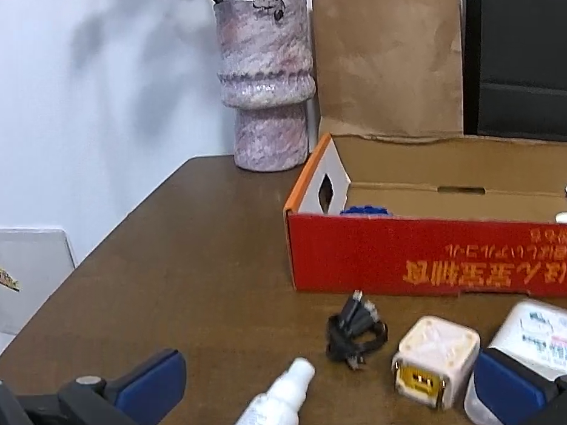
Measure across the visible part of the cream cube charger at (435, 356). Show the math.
True size ≈ 5.3 cm
Edge pixels: (417, 402), (449, 321)
Apparent size = √((449 - 417)² + (402 - 321)²) = 87 px
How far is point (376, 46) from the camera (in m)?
0.580
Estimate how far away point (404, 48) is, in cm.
57.3
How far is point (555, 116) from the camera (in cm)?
54.2
